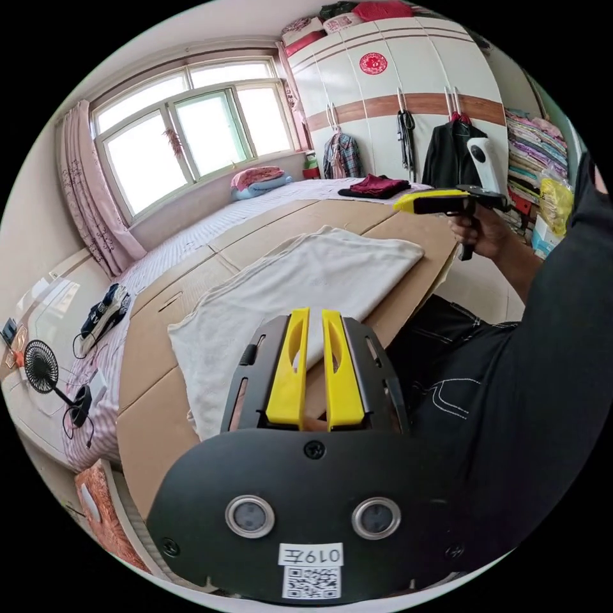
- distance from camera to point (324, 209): 1.02m
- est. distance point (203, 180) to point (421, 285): 3.55m
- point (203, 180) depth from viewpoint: 2.28m
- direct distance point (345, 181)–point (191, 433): 2.34m
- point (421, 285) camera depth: 0.42m
